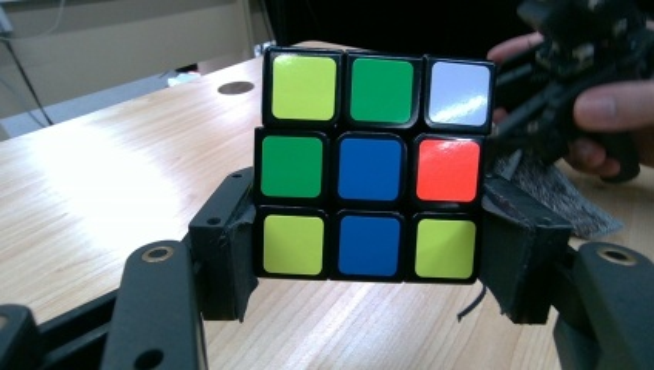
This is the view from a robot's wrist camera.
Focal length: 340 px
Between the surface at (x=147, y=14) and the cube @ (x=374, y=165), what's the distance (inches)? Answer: Straight line: 66.5 in.
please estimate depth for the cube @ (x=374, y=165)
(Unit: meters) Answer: Maybe 0.084 m.
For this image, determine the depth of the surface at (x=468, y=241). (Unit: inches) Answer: Looks like 3.3 in.
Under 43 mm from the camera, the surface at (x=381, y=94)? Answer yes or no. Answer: no
